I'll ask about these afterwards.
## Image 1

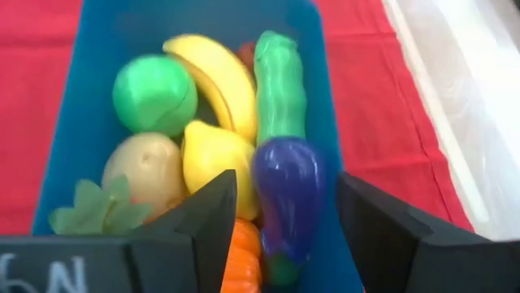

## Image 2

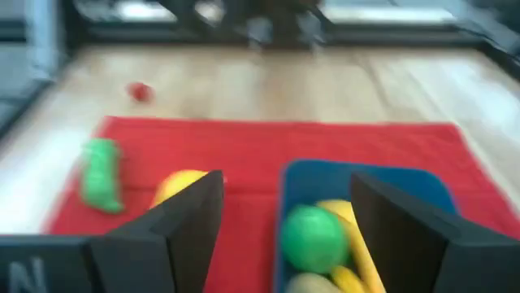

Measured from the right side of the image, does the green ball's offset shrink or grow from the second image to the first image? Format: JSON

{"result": "grow"}

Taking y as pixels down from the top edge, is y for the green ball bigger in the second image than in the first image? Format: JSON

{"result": "yes"}

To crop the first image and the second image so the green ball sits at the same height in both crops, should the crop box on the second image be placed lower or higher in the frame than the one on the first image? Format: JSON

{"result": "lower"}

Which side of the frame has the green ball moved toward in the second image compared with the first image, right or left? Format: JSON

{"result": "right"}

